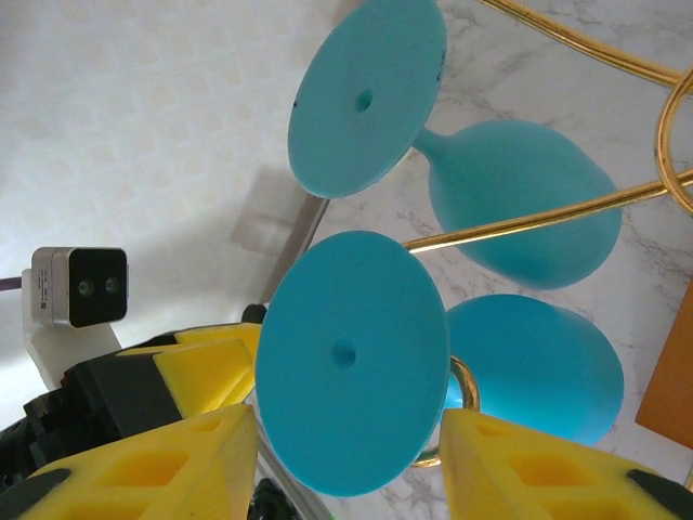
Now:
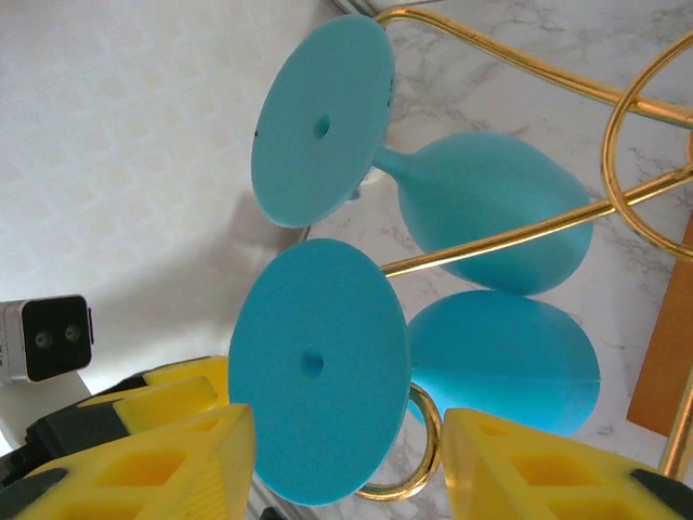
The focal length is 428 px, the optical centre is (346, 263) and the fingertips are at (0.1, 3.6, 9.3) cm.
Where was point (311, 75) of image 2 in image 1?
[357, 45]
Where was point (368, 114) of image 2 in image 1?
[416, 88]
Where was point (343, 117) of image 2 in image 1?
[388, 91]
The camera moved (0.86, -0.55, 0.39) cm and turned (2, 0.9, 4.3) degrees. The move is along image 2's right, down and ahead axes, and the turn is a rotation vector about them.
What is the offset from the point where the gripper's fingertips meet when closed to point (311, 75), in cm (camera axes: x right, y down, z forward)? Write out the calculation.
Match in image 1: (357, 45)
Lens distortion: small
Corrected for the turn = (357, 45) rotated by (-2, -0.9, -4.3) degrees = (335, 64)
Parallax in x = 335 - 311 = 24 px
Pixels from centre = 335 - 346 = -11 px
Depth = (focal length · move right - pixels from centre · move ahead) / parallax = (428 · 0.86 - (-11) · 0.39) / 24 = (368.08 - (-4.29)) / 24 = 372.37 / 24 = 15.5 cm
Right of the camera = (x - centre x) · depth / focal length = (311 - 346) · 15.5 / 428 = -1.3 cm
Down from the camera = (y - centre y) · depth / focal length = (75 - 263) · 15.5 / 428 = -6.8 cm
From the fingertips = (right, down, depth) - fingertips = (-1.3, -6.8, 15.5) - (0.1, 3.6, 9.3) = (-1.4, -10.4, 6.2) cm
Is that point where the fingertips would close? no
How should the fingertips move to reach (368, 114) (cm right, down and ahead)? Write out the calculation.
Match in image 1: (416, 88)
Lens distortion: small
Corrected for the turn = (416, 88) rotated by (-2, -0.9, -4.3) degrees = (396, 101)
Parallax in x = 396 - 368 = 28 px
Pixels from centre = 396 - 346 = 50 px
Depth = (focal length · move right - pixels from centre · move ahead) / parallax = (428 · 0.86 - 50 · 0.39) / 28 = (368.08 - 19.5) / 28 = 348.58 / 28 = 12.4 cm
Right of the camera = (x - centre x) · depth / focal length = (368 - 346) · 12.4 / 428 = 0.6 cm
Down from the camera = (y - centre y) · depth / focal length = (114 - 263) · 12.4 / 428 = -4.3 cm
From the fingertips = (right, down, depth) - fingertips = (0.6, -4.3, 12.4) - (0.1, 3.6, 9.3) = (0.5, -7.9, 3.1) cm
Is that point where the fingertips would close? no
